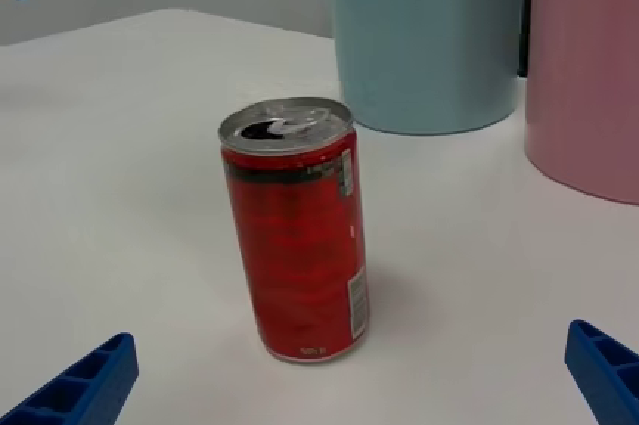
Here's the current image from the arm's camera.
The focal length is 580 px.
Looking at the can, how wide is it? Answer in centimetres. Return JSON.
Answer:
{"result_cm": 5.0}
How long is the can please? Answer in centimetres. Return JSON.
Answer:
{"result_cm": 11.1}
